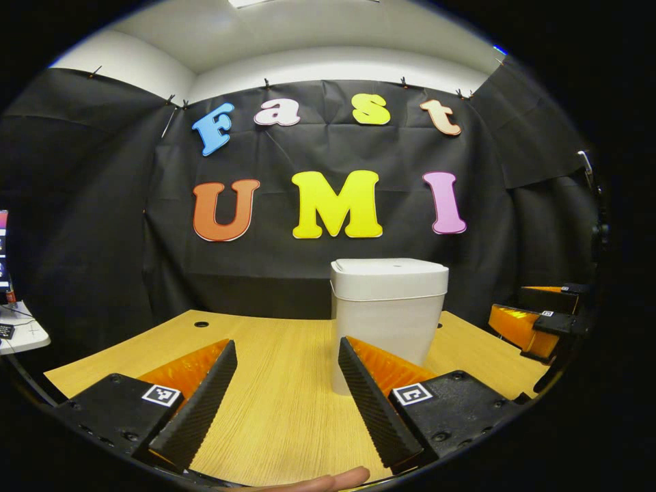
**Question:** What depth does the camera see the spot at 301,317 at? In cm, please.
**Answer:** 77.4 centimeters

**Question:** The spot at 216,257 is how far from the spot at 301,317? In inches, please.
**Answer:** 16.3 inches

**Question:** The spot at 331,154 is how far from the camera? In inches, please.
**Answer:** 31.4 inches

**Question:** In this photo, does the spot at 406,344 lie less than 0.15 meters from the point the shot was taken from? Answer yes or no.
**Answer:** no

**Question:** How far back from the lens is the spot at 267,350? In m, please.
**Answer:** 0.500 meters

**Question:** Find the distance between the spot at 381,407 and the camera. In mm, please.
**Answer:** 67 millimeters

